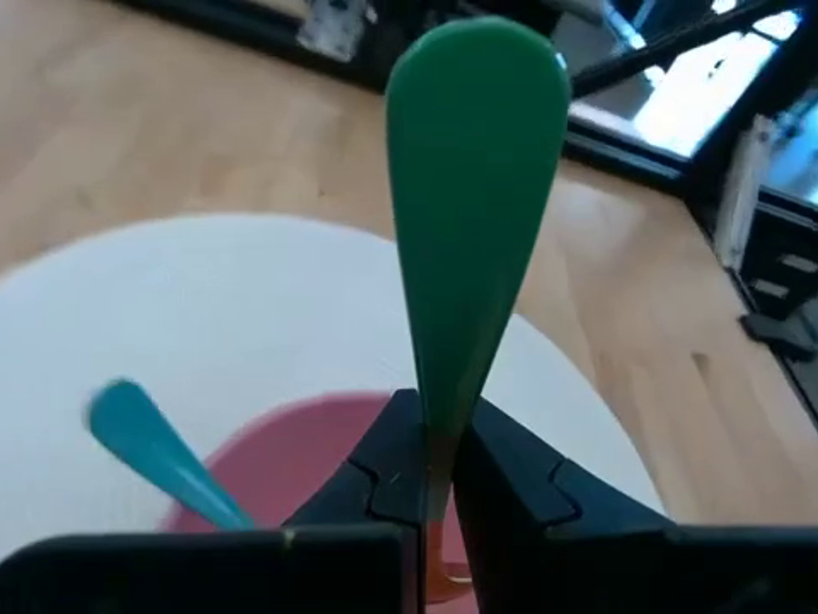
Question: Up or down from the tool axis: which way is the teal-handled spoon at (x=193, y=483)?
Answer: Down.

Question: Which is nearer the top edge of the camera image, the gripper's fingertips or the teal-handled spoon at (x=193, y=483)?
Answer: The gripper's fingertips.

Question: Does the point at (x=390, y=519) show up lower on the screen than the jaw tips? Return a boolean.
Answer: True.

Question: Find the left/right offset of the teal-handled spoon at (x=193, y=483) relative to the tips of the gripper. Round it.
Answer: Left by 6 centimeters.

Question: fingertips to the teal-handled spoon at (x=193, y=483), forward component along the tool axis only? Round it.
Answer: 3 centimeters.

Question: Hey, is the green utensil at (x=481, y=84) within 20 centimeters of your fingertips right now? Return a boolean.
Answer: True

